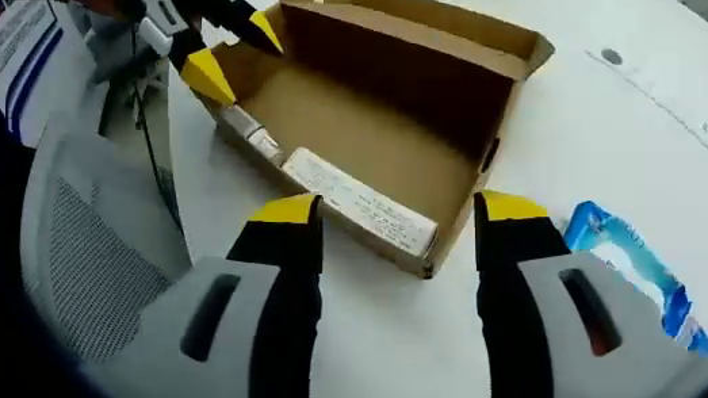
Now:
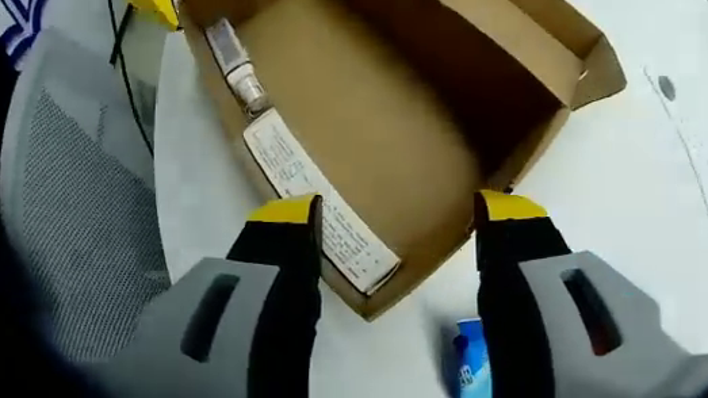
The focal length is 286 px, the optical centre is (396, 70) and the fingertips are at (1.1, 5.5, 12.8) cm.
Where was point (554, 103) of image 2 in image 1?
[507, 83]
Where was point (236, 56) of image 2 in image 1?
[249, 125]
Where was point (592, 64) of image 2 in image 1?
[534, 57]
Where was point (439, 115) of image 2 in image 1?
[425, 135]
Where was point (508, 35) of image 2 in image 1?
[463, 52]
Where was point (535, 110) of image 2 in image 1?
[496, 95]
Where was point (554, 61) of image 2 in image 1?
[502, 60]
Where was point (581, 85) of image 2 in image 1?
[528, 70]
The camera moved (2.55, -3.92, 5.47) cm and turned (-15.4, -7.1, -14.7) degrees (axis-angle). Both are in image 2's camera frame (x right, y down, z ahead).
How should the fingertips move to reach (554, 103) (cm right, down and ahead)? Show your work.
Same point in image 1: (507, 83)
Lens distortion: noticeable, but triangulation still works here
With the camera's turn undone = (507, 83) rotated by (15.4, 7.1, 14.7) degrees = (554, 39)
Parallax in y = 39 - 103 = -64 px
Pixels from centre = 39 - 70 = -31 px
Depth = (focal length × move down - pixels from centre × move ahead) / parallax = (286 × (-3.92) - (-31) × 5.47) / (-64) = (-1121.12 - (-169.57)) / (-64) = -951.55 / (-64) = 14.9 cm
Right of the camera ≈ 9.3 cm
Down from the camera ≈ 1.9 cm
Offset = (right, down, depth) - fingertips = (9.3, 1.9, 14.9) - (1.1, 5.5, 12.8) = (8.2, -3.6, 2.1) cm
Would the fingertips close on that exact spot? no
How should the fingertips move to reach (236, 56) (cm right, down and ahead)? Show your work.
Same point in image 1: (249, 125)
Lens distortion: noticeable, but triangulation still works here
With the camera's turn undone = (249, 125) rotated by (15.4, 7.1, 14.7) degrees = (292, 15)
Parallax in x = 292 - 236 = 56 px
Pixels from centre = 292 - 396 = -104 px
Depth = (focal length × move right - pixels from centre × move ahead) / parallax = (286 × 2.55 - (-104) × 5.47) / 56 = (729.3 - (-568.88)) / 56 = 1298.18 / 56 = 23.2 cm
Right of the camera ≈ -14.7 cm
Down from the camera ≈ -1.3 cm
Offset = (right, down, depth) - fingertips = (-14.7, -1.3, 23.2) - (1.1, 5.5, 12.8) = (-15.8, -6.8, 10.4) cm
Would the fingertips close on that exact spot? no
